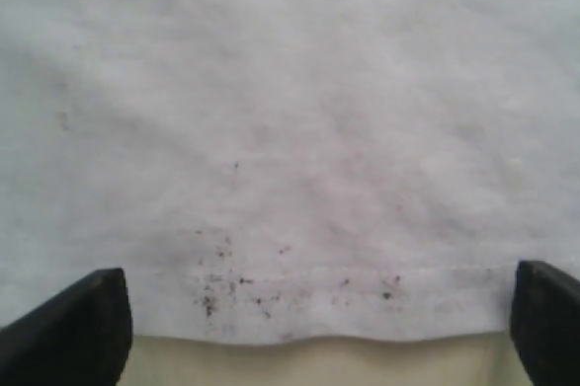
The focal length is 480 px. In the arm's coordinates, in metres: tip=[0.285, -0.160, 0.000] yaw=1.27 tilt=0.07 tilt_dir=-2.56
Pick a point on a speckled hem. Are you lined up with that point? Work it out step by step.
Speckled hem: at (296, 301)
Where the gripper would land: (323, 270)
Offset right in the picture ≈ -0.007 m
Offset up in the picture ≈ -0.008 m
Picture right, in the arm's axes = (cos(yaw), sin(yaw)) = (cos(1.27), sin(1.27)) = (0.296, 0.955)
Picture up, in the arm's axes = (-sin(yaw), cos(yaw)) = (-0.955, 0.296)
Move = offset right × picture right + offset up × picture up = -0.007 × (0.296, 0.955) + (-0.008) × (-0.955, 0.296) = (0.006, -0.009) m
Target = tip + move = (0.285, -0.160) + (0.006, -0.009) = (0.291, -0.169) m
Distance to move = √(0.006² + (-0.009)²) = 0.011 m
Lined up (within 0.02 m)? 0.011 < 0.02, so yes
